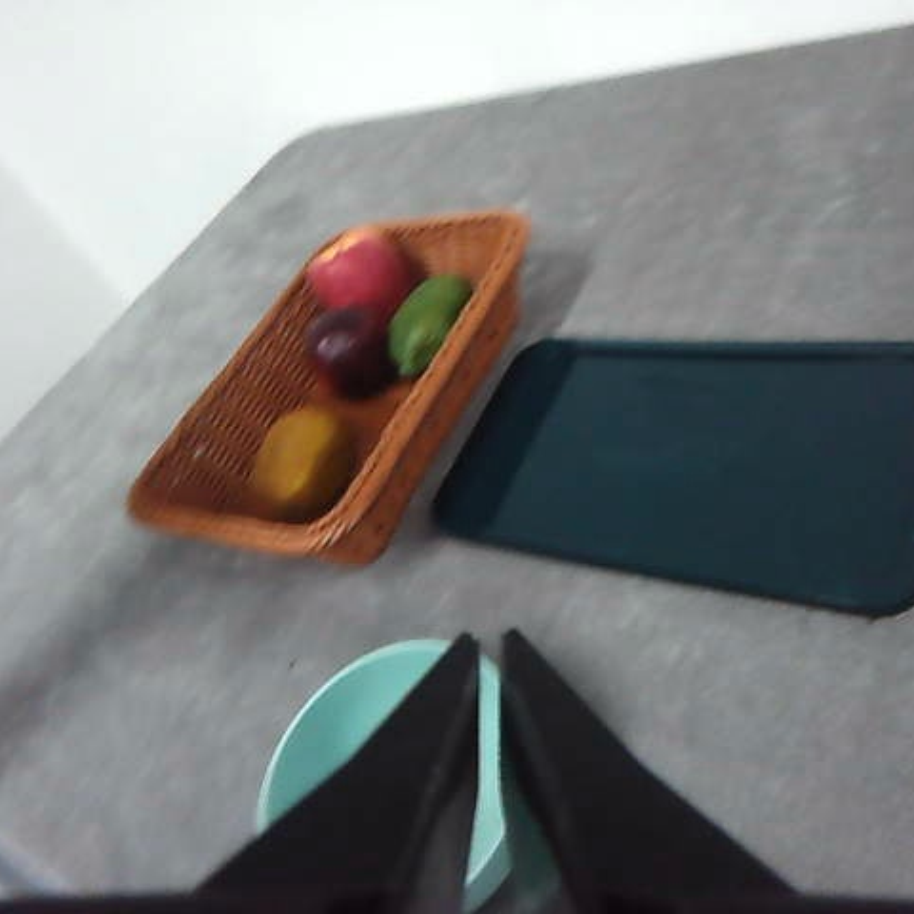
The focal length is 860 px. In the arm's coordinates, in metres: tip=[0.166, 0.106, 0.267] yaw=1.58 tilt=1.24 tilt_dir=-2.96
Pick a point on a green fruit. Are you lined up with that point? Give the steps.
Green fruit: pixel (421, 322)
Spot straight below the gripper: below the picture
Offset right in the picture ≈ -0.126 m
Offset up in the picture ≈ 0.395 m
Picture right, in the arm's axes = (cos(yaw), sin(yaw)) = (cos(1.58), sin(1.58)) = (-0.009, 1.000)
Picture up, in the arm's axes = (-sin(yaw), cos(yaw)) = (-1.000, -0.009)
Move = offset right × picture right + offset up × picture up = -0.126 × (-0.009, 1.000) + 0.395 × (-1.000, -0.009) = (-0.394, -0.130) m
Target = tip + move = (0.166, 0.106) + (-0.394, -0.130) = (-0.228, -0.024) m
Length of the move = √((-0.394)² + (-0.130)²) = 0.415 m
Lined up (within 0.02 m)? 0.415 ≥ 0.02, so no
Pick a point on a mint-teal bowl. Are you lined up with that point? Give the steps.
Mint-teal bowl: pixel (341, 715)
Spot straight below the gripper: below the picture
Offset right in the picture ≈ -0.165 m
Offset up in the picture ≈ 0.139 m
Picture right, in the arm's axes = (cos(yaw), sin(yaw)) = (cos(1.58), sin(1.58)) = (-0.009, 1.000)
Picture up, in the arm's axes = (-sin(yaw), cos(yaw)) = (-1.000, -0.009)
Move = offset right × picture right + offset up × picture up = -0.165 × (-0.009, 1.000) + 0.139 × (-1.000, -0.009) = (-0.138, -0.166) m
Target = tip + move = (0.166, 0.106) + (-0.138, -0.166) = (0.028, -0.060) m
Length of the move = √((-0.138)² + (-0.166)²) = 0.216 m
Lined up (within 0.02 m)? 0.216 ≥ 0.02, so no
